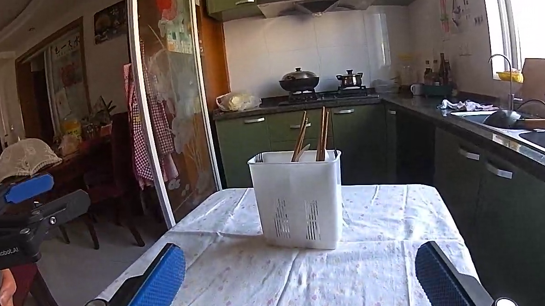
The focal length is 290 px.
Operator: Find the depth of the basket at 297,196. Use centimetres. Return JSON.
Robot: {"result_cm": 44.8}
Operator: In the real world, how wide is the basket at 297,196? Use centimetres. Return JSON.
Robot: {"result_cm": 14.2}
